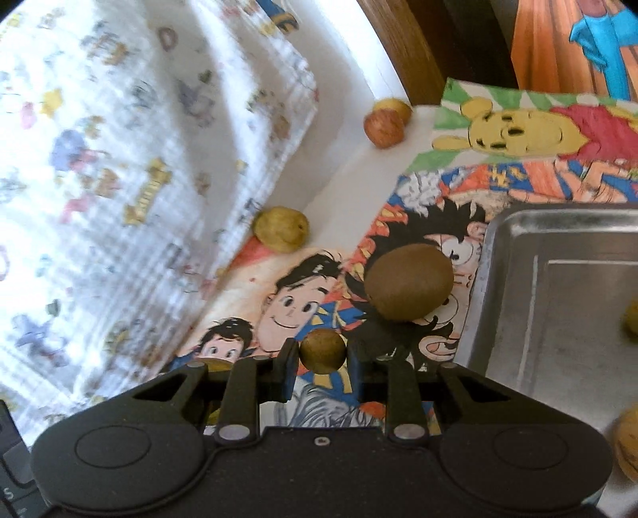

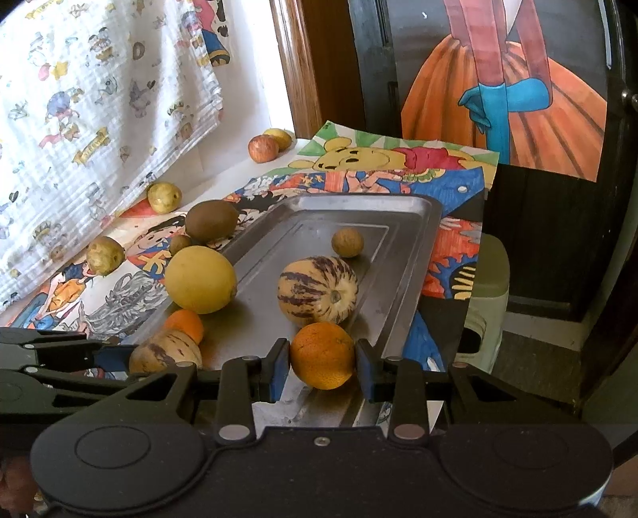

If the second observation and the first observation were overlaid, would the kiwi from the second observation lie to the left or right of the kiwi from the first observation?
left
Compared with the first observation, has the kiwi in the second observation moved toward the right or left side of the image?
left
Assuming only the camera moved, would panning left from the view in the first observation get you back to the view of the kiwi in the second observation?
no
